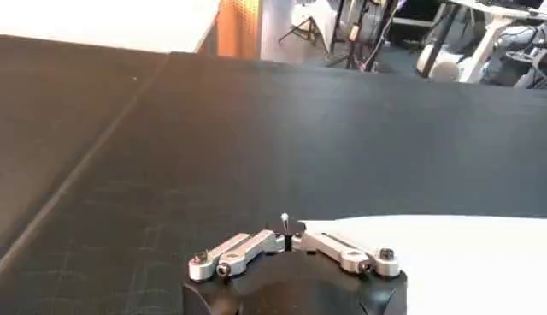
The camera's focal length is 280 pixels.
Operator: closer one? point (507,67) / point (229,97)
Format: JSON
Robot: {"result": "point (229,97)"}
Operator: Where along the depth axis is point (153,250), counting from the camera, in inches? Format: JSON
Robot: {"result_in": 8.1}
Operator: Point (51,184) is how far from the camera, in inches? Format: JSON
Robot: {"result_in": 9.5}
Operator: whats closer to the camera point (407,71) or point (74,94)
Format: JSON
Robot: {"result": "point (74,94)"}
